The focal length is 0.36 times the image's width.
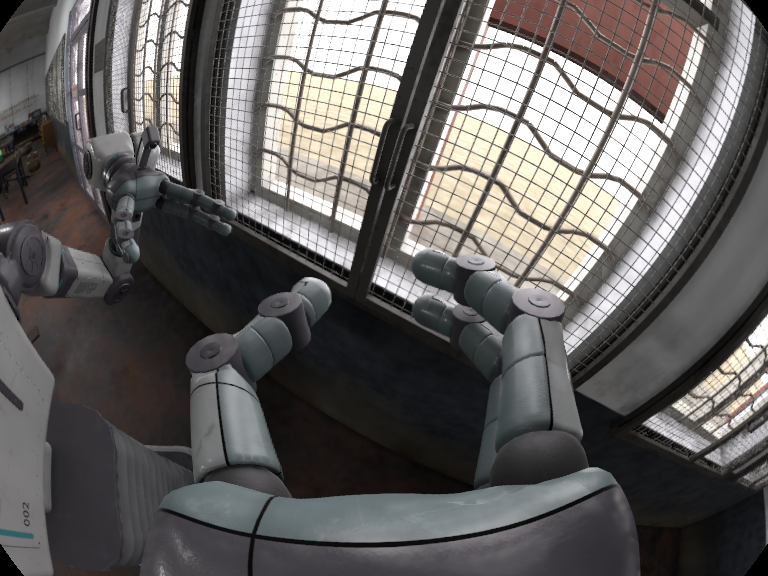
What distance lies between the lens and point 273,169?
733 millimetres

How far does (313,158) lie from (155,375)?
3585 mm

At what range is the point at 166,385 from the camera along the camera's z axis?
1.023 m

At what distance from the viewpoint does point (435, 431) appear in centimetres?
87.7

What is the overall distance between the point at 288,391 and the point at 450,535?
1384 millimetres

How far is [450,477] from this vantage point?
3.599 feet

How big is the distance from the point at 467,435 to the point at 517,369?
3.050 feet

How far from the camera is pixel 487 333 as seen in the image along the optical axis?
10.0cm

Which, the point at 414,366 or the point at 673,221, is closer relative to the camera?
the point at 673,221

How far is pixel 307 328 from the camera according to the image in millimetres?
109

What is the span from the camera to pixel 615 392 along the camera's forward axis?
0.473m

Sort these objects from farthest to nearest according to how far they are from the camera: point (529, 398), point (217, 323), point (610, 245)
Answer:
point (217, 323)
point (610, 245)
point (529, 398)

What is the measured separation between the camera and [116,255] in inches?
15.59

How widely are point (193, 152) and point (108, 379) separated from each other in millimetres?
1277

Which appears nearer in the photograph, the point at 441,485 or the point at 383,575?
the point at 383,575

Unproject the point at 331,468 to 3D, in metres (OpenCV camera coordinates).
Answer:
(-0.229, 0.787, 1.022)

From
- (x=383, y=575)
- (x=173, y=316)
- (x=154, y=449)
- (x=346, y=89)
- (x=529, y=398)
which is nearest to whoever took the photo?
(x=383, y=575)

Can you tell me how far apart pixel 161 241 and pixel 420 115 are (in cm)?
137.6

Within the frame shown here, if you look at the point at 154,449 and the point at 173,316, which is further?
the point at 173,316

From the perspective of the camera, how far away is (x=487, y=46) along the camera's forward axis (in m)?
0.318

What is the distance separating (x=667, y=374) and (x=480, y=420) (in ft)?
1.797

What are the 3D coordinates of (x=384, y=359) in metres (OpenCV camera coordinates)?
(0.001, 0.197, 0.751)

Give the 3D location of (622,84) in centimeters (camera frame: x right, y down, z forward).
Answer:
(175.5, -149.7, 109.5)
